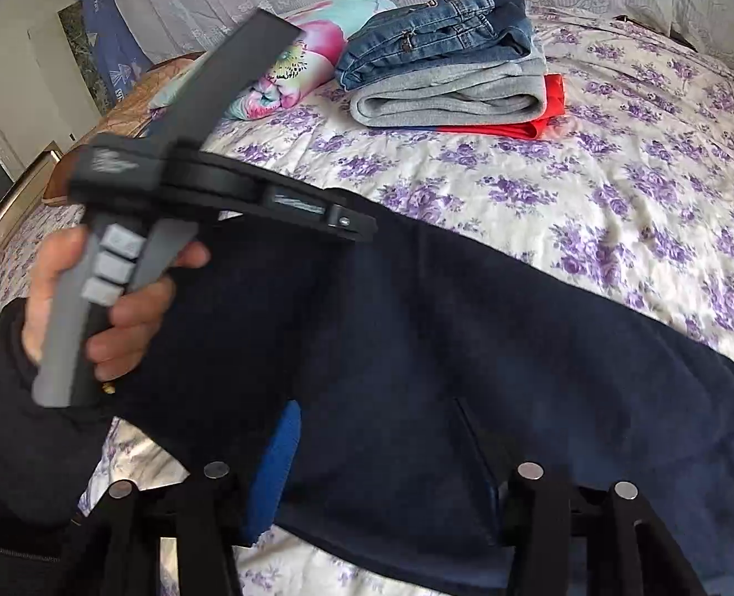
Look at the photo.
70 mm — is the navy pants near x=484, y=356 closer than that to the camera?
No.
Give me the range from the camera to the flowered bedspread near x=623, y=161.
That's 278 mm.
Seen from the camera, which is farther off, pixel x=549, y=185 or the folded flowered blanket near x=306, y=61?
The more distant is the folded flowered blanket near x=306, y=61.
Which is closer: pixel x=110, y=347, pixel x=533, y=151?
Pixel x=110, y=347 is closer to the camera.
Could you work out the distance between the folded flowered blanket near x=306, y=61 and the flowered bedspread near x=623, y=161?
The distance is about 450 mm.
